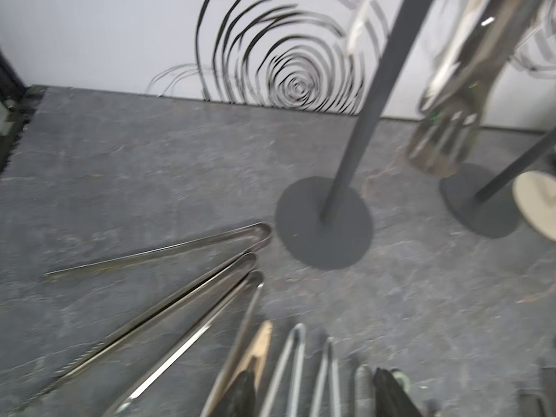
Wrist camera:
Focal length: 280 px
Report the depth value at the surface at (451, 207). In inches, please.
16.3

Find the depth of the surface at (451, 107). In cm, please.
18.6

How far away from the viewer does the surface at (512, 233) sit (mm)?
401

